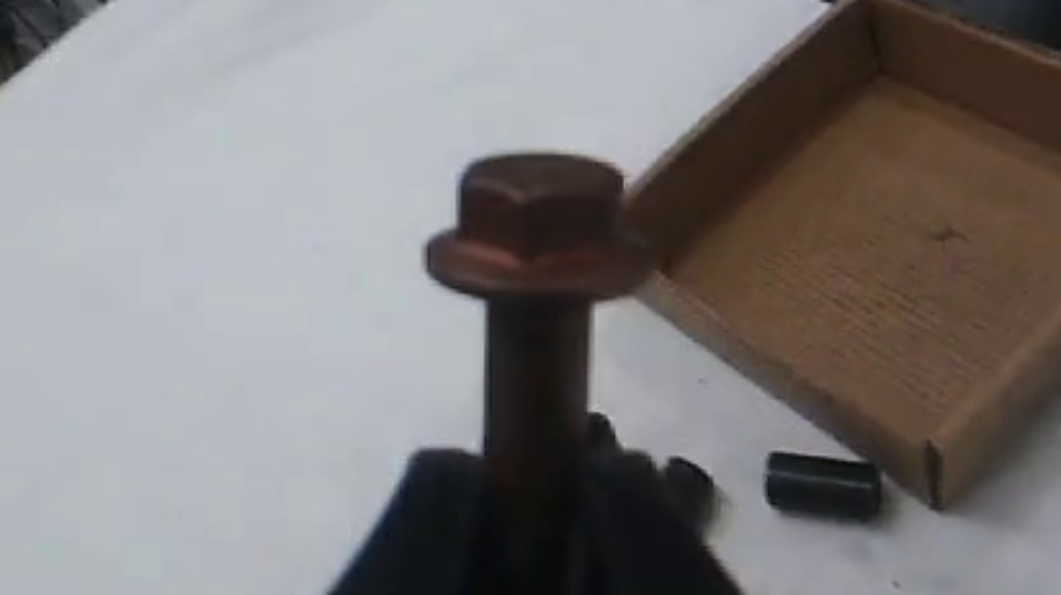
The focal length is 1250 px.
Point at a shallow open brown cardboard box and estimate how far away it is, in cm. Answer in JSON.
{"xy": [1049, 364], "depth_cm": 39.4}
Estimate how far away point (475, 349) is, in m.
0.50
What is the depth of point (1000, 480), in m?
0.40
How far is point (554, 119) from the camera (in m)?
0.57
